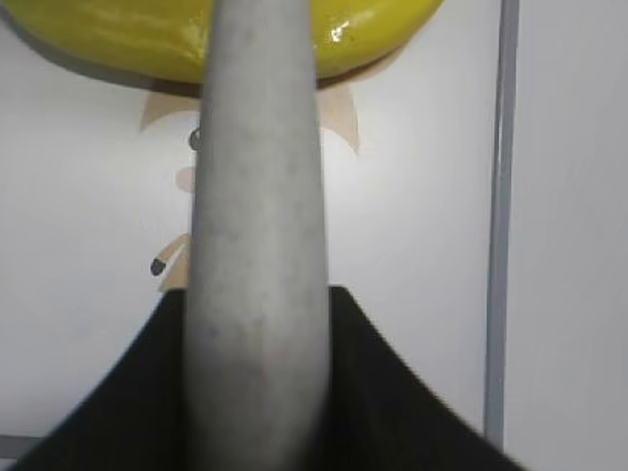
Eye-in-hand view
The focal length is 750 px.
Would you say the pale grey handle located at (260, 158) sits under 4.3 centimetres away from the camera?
no
